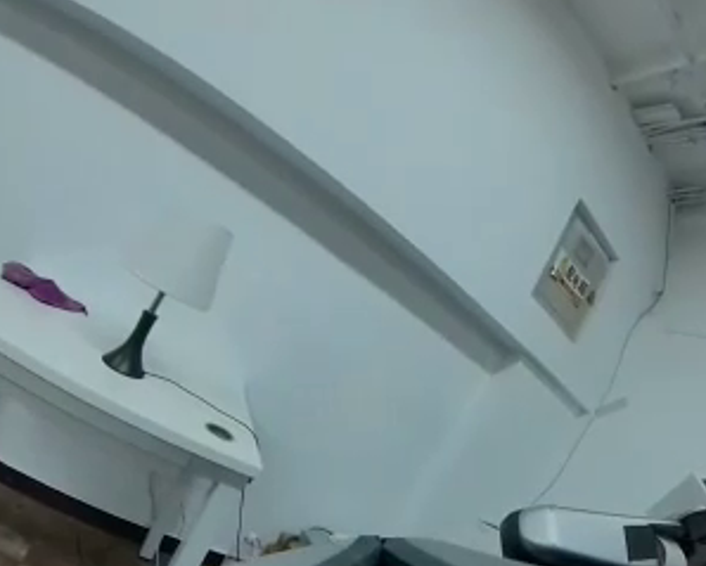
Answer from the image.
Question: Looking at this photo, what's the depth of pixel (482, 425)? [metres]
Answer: 1.43

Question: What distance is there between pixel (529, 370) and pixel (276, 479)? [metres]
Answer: 1.19

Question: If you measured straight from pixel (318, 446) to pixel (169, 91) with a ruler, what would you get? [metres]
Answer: 1.29

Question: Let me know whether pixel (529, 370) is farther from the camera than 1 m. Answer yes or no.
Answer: Yes.

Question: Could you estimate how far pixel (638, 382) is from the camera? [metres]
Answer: 1.51

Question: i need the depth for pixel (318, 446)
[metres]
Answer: 1.22

